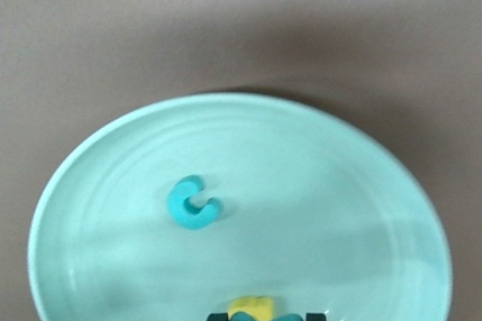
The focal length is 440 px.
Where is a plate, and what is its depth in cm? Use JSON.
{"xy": [328, 229], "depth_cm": 21.0}
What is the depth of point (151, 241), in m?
0.215
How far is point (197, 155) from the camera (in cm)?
19.6
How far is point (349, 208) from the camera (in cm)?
20.4
